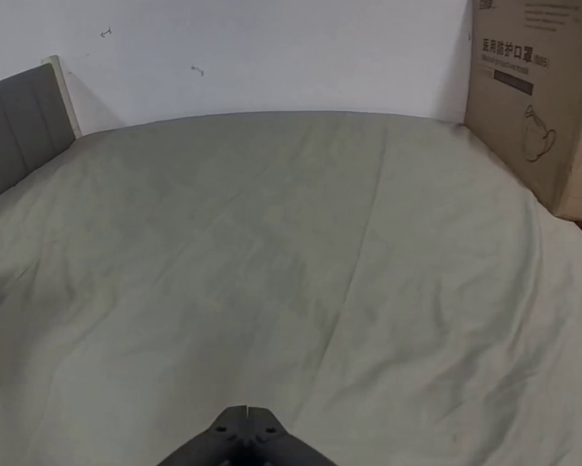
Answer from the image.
Checking: how far is the point at <132, 222> from my camera right now?

That's 48.4cm.

State how much farther from the camera the point at <160, 48> is than the point at <59, 312>.

The point at <160, 48> sits 64.4cm further back.

What's the distance from my viewpoint to the point at <113, 74>?

I'd say 101.2cm.

Judge whether the point at <250, 206> lies more than 21cm away from the camera.

Yes

Which is farther away in this picture, the point at <483, 274> or the point at <187, 135>?

That's the point at <187, 135>.

The point at <250, 206> and the point at <59, 312>: distance?

I'd say 32.2cm.

Roughly how far is the point at <483, 274> from the point at <187, 135> in the actual scene?

That's roughly 81.6cm.

